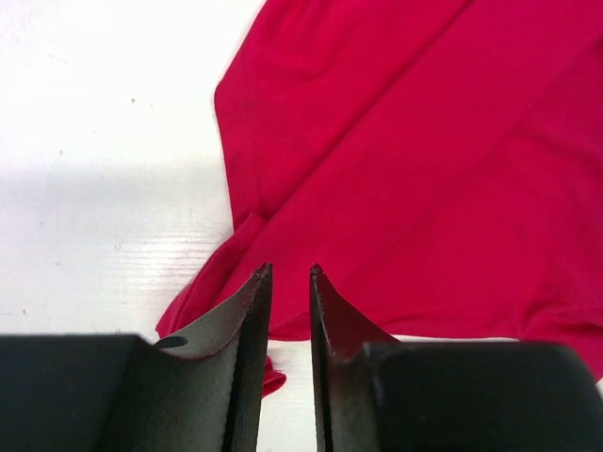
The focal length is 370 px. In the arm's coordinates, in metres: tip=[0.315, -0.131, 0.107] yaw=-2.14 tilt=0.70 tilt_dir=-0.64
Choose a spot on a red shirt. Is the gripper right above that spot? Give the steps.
Red shirt: at (405, 169)
Where the gripper would land: (284, 248)
Gap right in the picture ≈ 0.074 m
Gap up in the picture ≈ 0.049 m
Picture right, in the arm's axes = (cos(yaw), sin(yaw)) = (cos(-2.14), sin(-2.14)) = (-0.539, -0.842)
Picture up, in the arm's axes = (-sin(yaw), cos(yaw)) = (0.842, -0.539)
Move = gap right × picture right + gap up × picture up = 0.074 × (-0.539, -0.842) + 0.049 × (0.842, -0.539) = (0.001, -0.089) m
Target = tip + move = (0.315, -0.131) + (0.001, -0.089) = (0.316, -0.220) m
Distance to move = √(0.001² + (-0.089)²) = 0.089 m
Lined up (within 0.02 m)? 0.089 ≥ 0.02, so no
